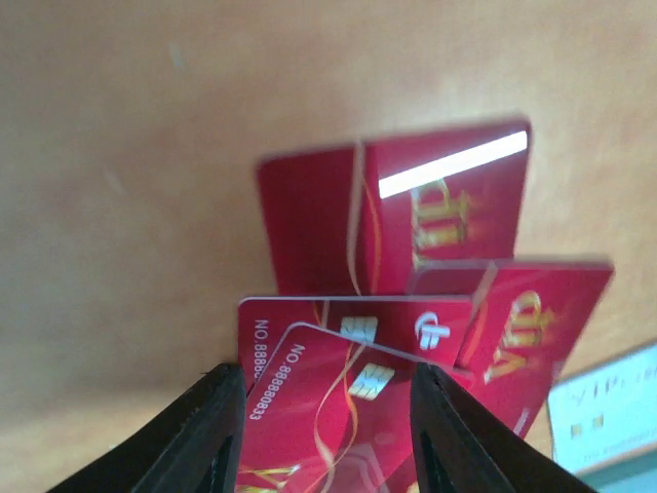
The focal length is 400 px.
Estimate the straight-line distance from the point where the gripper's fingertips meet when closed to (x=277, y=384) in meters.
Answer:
0.012

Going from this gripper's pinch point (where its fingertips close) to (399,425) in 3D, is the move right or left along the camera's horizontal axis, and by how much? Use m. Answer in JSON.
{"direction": "right", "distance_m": 0.020}

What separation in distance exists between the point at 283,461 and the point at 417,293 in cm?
6.3

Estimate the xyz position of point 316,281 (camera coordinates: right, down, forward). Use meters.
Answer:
(-0.002, 0.008, 0.086)

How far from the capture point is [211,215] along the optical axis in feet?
0.243

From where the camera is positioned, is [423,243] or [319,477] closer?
[423,243]

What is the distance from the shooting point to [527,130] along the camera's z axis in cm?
7.7

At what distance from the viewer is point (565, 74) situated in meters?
0.072

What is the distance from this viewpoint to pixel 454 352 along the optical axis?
0.102m

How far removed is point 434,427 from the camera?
80mm

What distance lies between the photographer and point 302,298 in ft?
0.285

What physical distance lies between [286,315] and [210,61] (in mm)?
52

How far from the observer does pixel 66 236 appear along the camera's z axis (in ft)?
0.234

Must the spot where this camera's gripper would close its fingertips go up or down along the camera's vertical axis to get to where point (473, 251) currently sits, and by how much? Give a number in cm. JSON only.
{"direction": "up", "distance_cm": 3.2}

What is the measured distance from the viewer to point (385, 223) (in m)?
0.081

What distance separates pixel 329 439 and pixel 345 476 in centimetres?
1.9

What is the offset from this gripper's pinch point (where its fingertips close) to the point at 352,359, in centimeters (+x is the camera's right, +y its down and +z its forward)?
(0.6, -0.6, 0.2)

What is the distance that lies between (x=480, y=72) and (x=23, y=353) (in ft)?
0.342

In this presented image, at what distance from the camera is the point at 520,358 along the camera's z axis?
110 millimetres

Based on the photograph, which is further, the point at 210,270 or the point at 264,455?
the point at 264,455

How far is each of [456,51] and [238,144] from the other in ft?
0.131

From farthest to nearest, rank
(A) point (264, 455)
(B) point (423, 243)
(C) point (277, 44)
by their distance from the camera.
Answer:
(A) point (264, 455), (B) point (423, 243), (C) point (277, 44)

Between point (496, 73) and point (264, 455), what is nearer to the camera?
point (496, 73)

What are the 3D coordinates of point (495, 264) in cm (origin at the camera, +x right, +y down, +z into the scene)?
(3.9, 0.5, 9.2)

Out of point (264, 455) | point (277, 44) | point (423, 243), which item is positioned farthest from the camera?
point (264, 455)

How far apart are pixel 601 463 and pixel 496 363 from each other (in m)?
0.084

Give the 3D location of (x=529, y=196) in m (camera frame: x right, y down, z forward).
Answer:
(0.043, -0.010, 0.084)
